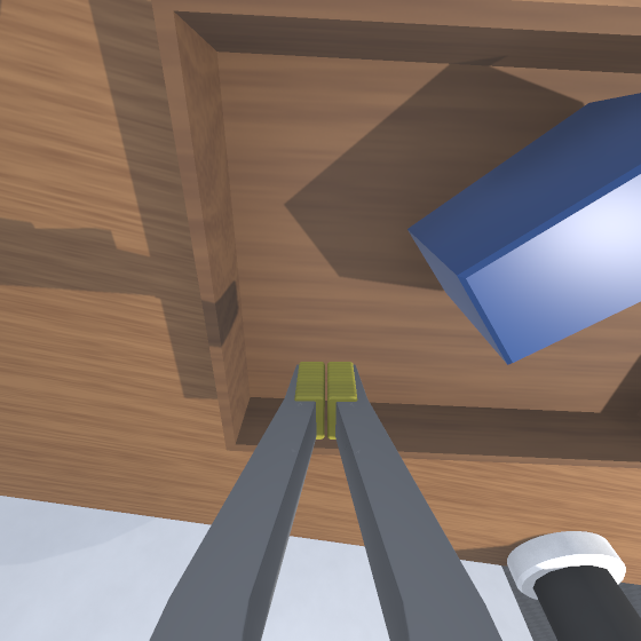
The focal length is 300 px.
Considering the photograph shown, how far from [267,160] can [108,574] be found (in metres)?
0.559

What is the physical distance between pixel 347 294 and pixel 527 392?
129 millimetres

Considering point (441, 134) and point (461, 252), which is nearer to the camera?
point (461, 252)

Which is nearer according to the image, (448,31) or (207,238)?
(448,31)

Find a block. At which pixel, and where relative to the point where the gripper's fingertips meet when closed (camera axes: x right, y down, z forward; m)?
[546, 232], offset (0.055, -0.043, -0.025)

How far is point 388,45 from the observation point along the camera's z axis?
0.302 feet

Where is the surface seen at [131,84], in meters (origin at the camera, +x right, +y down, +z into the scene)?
(-0.072, -0.090, 0.114)

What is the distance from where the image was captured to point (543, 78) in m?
0.109

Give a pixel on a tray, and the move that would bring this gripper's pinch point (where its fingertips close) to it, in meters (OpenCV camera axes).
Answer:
(343, 188), offset (0.008, -0.077, 0.027)

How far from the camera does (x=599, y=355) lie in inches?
6.59

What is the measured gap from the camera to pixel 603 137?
87 millimetres

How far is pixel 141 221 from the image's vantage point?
13.9 centimetres

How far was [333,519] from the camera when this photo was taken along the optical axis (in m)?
0.259

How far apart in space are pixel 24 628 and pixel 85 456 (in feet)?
1.080

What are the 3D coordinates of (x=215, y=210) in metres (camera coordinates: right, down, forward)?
(-0.039, -0.042, 0.112)

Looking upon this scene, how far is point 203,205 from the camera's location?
0.101 m

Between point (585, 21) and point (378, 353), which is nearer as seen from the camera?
point (585, 21)

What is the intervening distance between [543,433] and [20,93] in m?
0.294

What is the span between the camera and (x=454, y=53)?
0.315ft
